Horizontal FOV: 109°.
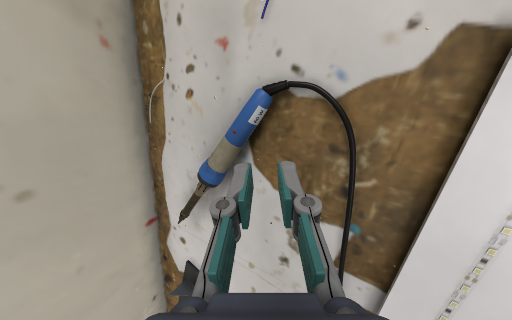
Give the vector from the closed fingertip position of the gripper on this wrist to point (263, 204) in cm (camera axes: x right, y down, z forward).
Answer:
(0.2, 3.3, 7.9)

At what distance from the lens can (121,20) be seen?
228 millimetres

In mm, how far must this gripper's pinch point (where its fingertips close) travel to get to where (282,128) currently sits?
68

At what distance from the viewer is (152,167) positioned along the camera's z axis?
314 millimetres

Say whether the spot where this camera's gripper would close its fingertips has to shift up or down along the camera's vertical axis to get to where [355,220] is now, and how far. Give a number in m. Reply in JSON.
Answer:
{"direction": "down", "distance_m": 0.035}

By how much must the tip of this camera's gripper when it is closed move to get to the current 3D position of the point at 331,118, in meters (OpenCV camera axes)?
(0.056, -0.054, 0.019)

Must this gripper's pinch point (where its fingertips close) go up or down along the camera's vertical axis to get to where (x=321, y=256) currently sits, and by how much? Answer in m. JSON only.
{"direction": "down", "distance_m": 0.019}

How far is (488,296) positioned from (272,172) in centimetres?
17.4

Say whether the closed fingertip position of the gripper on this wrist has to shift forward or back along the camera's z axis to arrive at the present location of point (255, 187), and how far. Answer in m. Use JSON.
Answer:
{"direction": "forward", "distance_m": 0.079}

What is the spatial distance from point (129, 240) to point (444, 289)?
39.8 centimetres

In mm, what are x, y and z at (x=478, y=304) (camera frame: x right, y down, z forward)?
(153, 100, 127)

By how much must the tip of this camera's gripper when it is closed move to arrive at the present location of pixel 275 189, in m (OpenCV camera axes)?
(0.014, 0.013, 0.066)

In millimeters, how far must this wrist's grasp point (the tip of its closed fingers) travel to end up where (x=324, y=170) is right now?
66

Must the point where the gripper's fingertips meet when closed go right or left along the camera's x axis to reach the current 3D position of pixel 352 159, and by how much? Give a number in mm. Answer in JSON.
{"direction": "right", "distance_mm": 72}

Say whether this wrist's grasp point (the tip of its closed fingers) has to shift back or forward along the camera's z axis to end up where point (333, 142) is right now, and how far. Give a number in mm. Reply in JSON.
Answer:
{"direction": "forward", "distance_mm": 23}

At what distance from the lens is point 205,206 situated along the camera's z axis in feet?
0.884

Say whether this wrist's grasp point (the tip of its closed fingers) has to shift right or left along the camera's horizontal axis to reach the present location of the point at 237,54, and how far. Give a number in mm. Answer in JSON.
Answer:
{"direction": "left", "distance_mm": 25}

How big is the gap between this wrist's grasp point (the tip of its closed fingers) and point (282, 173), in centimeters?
1.7

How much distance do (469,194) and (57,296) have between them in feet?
1.466

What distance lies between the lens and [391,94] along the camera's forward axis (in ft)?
0.428
